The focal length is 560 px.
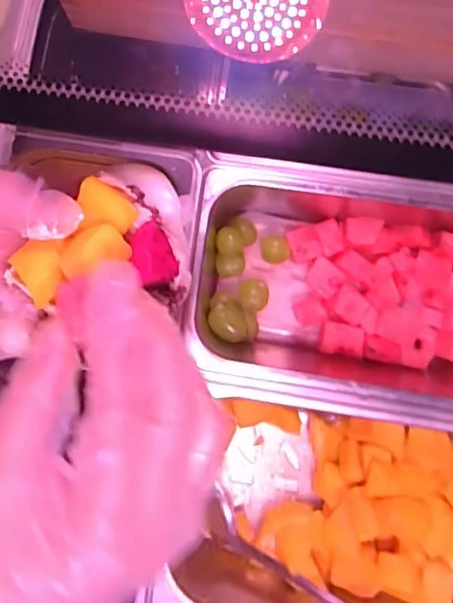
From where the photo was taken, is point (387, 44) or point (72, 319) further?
point (387, 44)

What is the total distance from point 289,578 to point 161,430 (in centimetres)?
31.1

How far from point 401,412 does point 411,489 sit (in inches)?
2.96

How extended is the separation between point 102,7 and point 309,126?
21.4cm

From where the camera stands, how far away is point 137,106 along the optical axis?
0.293m

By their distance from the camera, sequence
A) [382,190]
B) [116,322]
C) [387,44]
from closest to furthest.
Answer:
[116,322] < [387,44] < [382,190]

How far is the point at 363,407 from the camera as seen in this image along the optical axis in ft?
1.493

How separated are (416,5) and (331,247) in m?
0.226

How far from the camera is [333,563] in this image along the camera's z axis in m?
0.504

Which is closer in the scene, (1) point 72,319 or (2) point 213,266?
(1) point 72,319

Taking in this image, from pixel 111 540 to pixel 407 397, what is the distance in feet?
0.951

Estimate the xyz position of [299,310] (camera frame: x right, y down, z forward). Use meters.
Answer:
(0.063, 0.001, 0.525)

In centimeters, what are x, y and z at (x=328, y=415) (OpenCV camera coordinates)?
(8.9, 9.2, 55.4)

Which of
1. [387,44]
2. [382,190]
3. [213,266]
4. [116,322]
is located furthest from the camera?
[213,266]

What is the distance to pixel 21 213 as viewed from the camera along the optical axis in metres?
0.277

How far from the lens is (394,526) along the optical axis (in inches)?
19.50

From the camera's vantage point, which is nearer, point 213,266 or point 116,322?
point 116,322

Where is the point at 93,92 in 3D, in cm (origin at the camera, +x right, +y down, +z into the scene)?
(-7.5, -11.7, 28.9)

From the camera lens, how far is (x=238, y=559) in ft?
1.705

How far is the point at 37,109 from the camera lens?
29.0 centimetres

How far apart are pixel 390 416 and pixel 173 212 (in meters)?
0.244

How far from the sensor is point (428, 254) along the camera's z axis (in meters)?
0.510

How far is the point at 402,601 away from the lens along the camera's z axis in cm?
50.8
